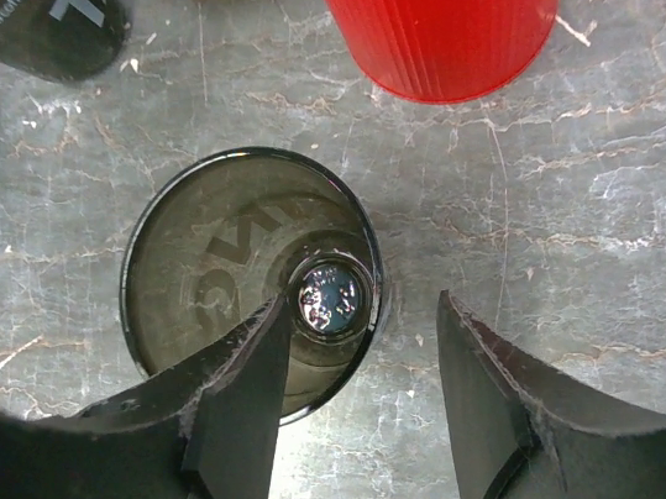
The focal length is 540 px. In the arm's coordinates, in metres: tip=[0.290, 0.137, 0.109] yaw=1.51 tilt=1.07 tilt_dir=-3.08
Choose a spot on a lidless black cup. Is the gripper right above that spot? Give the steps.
Lidless black cup: pixel (19, 4)
Spot straight below the gripper: (413, 319)
Error right in the picture ≈ -0.163 m
Error up in the picture ≈ 0.138 m
Picture right, in the arm's axes = (cos(yaw), sin(yaw)) = (cos(1.51), sin(1.51)) = (0.061, 0.998)
Picture up, in the arm's axes = (-sin(yaw), cos(yaw)) = (-0.998, 0.061)
Move = error right * picture right + error up * picture up = -0.163 * (0.061, 0.998) + 0.138 * (-0.998, 0.061) = (-0.148, -0.154) m
Target = tip + move = (0.290, 0.137) + (-0.148, -0.154) = (0.142, -0.017) m
Distance to move = sqrt((-0.148)^2 + (-0.154)^2) = 0.214 m
Lined up (within 0.02 m)? 0.214 >= 0.02, so no
